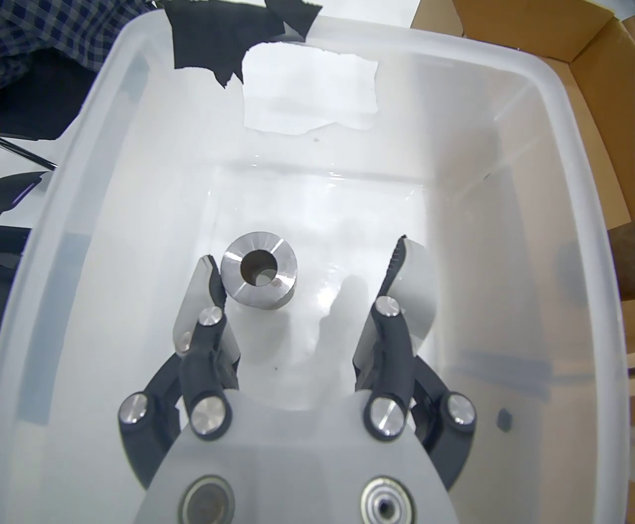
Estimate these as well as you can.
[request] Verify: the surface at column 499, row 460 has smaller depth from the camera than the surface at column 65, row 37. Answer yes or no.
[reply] yes
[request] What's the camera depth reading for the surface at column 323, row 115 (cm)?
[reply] Around 13.9 centimetres.
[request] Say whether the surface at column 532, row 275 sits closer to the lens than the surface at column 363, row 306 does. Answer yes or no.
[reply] yes
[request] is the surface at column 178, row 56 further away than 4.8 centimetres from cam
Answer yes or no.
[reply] yes
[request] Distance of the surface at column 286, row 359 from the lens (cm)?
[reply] Its depth is about 15.5 centimetres.
